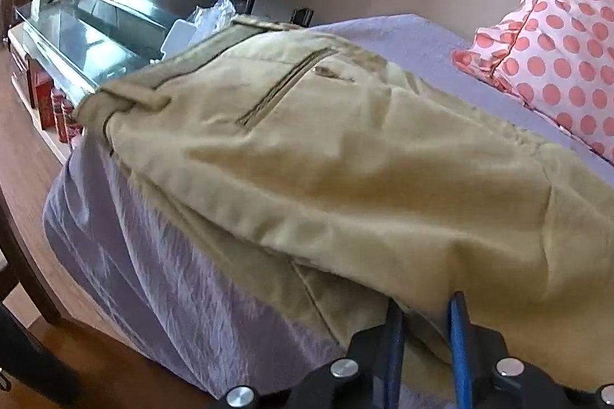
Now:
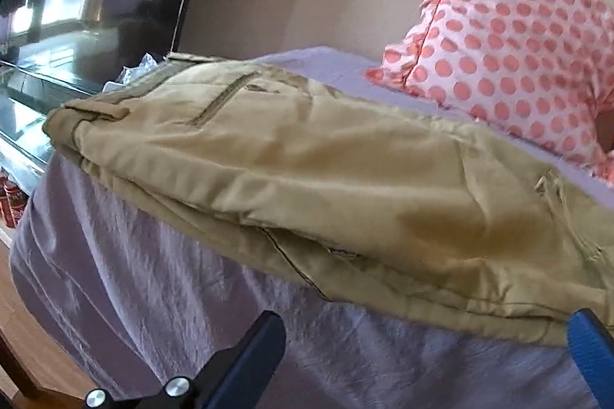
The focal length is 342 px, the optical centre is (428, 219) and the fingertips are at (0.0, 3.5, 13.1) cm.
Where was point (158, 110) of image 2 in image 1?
[205, 98]
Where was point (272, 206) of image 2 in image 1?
[326, 248]
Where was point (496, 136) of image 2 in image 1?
[578, 161]
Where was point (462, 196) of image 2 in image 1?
[533, 250]
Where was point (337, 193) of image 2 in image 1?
[400, 233]
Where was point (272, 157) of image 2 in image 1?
[332, 178]
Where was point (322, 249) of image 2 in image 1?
[368, 307]
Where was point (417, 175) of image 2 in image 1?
[493, 208]
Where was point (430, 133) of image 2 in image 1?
[516, 154]
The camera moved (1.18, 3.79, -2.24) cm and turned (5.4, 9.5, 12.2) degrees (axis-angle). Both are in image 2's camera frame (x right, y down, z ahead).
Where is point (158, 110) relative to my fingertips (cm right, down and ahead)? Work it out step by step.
Same point in image 1: (205, 98)
Lens distortion: too large to triangulate
Depth by eye ≈ 13.3 cm
Right of the camera ≈ -14.4 cm
Down from the camera ≈ -5.8 cm
Offset = (right, down, depth) - fingertips = (-14.4, -5.8, 13.3) - (0.0, 3.5, 13.1) = (-14.4, -9.3, 0.2) cm
Between the fingers? no
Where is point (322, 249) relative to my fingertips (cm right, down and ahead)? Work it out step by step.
Same point in image 1: (368, 307)
Lens distortion: small
Corrected for the turn = (368, 307) rotated by (-5.4, -9.5, -12.2) degrees = (330, 364)
Shift in y = 364 - 249 = 115 px
Pixels from centre = 364 - 219 = 145 px
Depth = (focal length * move down - pixels from centre * move ahead) / shift = (342 * 3.79 - 145 * (-2.24)) / 115 = (1296.18 - (-324.8)) / 115 = 1620.98 / 115 = 14.1 cm
Right of the camera = (x - centre x) * depth / focal length = (322 - 428) * 14.1 / 342 = -4.4 cm
Down from the camera = (y - centre y) * depth / focal length = (249 - 219) * 14.1 / 342 = 1.2 cm
Offset = (right, down, depth) - fingertips = (-4.4, 1.2, 14.1) - (0.0, 3.5, 13.1) = (-4.4, -2.3, 1.0) cm
Between the fingers? no
